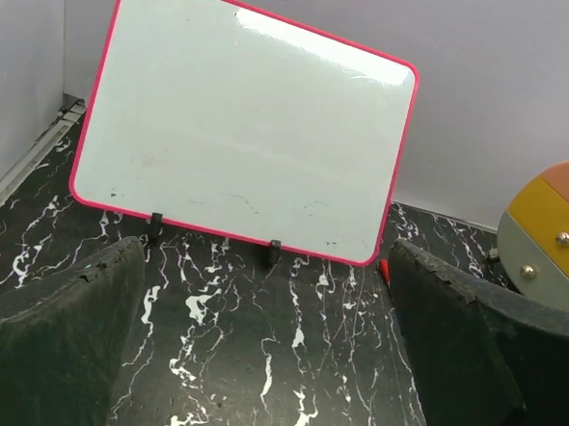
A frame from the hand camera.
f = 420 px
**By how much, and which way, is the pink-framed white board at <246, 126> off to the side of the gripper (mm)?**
Left 30mm.

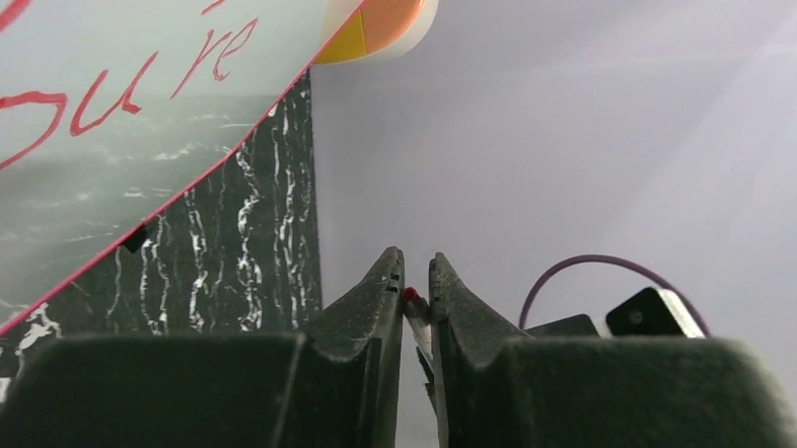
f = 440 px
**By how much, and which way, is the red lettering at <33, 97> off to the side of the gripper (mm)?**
Left 78mm.

